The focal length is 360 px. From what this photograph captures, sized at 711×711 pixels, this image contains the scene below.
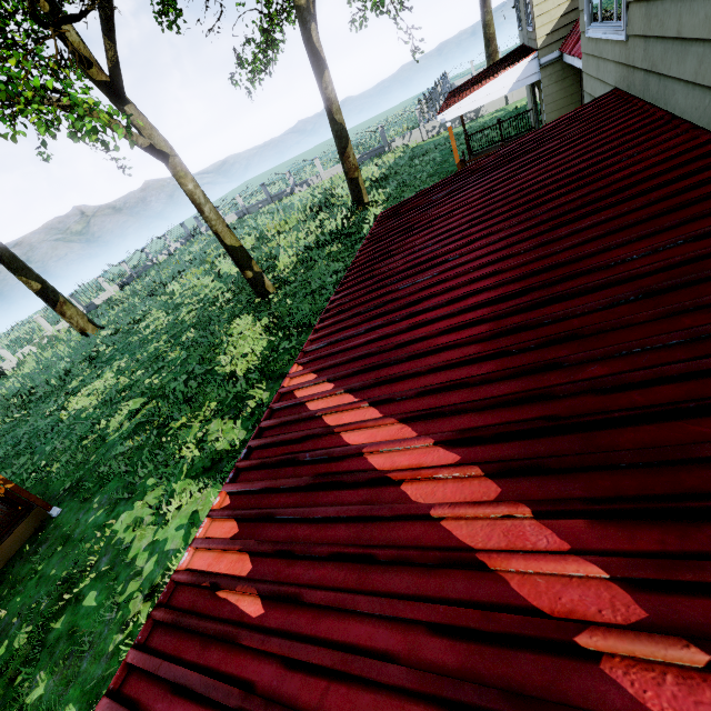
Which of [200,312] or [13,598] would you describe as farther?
[200,312]

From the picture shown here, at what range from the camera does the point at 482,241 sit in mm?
3051

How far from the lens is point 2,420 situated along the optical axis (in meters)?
17.1

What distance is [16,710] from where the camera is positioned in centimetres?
536

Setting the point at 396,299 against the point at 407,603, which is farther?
the point at 396,299

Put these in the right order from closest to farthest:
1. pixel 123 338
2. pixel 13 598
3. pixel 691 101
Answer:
1. pixel 691 101
2. pixel 13 598
3. pixel 123 338

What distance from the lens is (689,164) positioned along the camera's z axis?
7.42ft

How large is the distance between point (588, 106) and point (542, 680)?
5464 mm

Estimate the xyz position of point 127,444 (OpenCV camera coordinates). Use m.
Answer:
(-6.61, 2.59, 10.29)

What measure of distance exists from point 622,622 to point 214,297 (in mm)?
19735

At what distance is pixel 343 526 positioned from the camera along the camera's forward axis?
5.38ft

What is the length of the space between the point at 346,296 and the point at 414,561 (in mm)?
2939

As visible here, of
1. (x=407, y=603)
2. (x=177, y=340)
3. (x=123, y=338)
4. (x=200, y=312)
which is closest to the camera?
(x=407, y=603)

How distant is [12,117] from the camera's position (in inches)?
289

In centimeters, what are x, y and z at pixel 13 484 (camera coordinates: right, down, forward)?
(-806, 305, 839)

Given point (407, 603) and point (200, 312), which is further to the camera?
point (200, 312)

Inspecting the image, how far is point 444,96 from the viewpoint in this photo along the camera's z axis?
137 ft

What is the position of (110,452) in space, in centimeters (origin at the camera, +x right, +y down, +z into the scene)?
(-713, 283, 1035)

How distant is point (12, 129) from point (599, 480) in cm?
1156

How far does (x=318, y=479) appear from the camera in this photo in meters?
1.93

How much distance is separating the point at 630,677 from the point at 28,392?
25.9m

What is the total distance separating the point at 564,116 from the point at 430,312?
377cm

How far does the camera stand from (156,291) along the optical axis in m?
25.3
